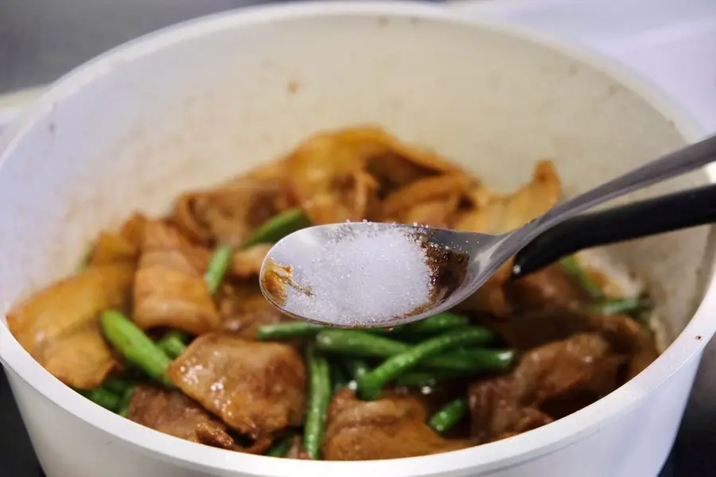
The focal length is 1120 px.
Between the browned meat piece seen at (580, 323) and the light brown food slice seen at (354, 172), the one that lies farther from the camera is the light brown food slice.
Measured from the camera, the spoon bowl seen at (433, 238) is 29.2 cm away.
The segment joining the light brown food slice seen at (354, 172) and the green bean seen at (400, 330) has a length of 7.5 cm.
The green bean seen at (400, 330) appears at a camera distance of 31.8 cm.
The photo places the green bean pod seen at (397, 347) at a depth of 31.2 cm.
The green bean pod seen at (397, 347) and the browned meat piece seen at (580, 323) are 5.5 cm apart.
